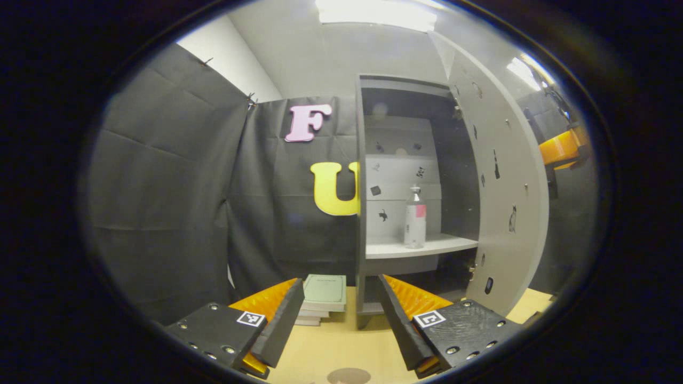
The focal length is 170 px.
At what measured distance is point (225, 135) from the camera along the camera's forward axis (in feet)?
2.719

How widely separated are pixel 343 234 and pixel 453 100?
896 mm

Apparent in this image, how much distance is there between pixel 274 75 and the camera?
1703mm

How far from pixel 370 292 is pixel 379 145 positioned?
72.4 cm

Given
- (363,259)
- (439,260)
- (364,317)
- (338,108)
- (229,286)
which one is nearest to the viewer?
(363,259)

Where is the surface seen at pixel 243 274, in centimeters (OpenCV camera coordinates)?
(-61.2, 58.1, 81.9)

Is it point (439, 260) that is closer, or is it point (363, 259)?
point (363, 259)

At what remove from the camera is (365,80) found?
0.492m

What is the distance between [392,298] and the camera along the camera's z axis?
97 mm

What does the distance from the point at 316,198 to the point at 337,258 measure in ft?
1.289

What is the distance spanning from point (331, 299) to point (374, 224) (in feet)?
1.314

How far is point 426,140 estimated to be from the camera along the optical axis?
750 mm

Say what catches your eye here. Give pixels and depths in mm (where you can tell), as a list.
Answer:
- table [342,346]
- shelf [417,247]: 443 mm
- cabinet door [504,186]
- coaster [348,376]
- bottle [414,217]: 458 mm

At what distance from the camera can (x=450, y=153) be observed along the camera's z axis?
0.598m

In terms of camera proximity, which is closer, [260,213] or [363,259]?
[363,259]

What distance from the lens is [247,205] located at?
2.903 feet

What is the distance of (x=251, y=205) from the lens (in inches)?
34.98

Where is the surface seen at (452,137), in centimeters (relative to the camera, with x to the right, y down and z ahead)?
(46.7, -26.8, 55.8)
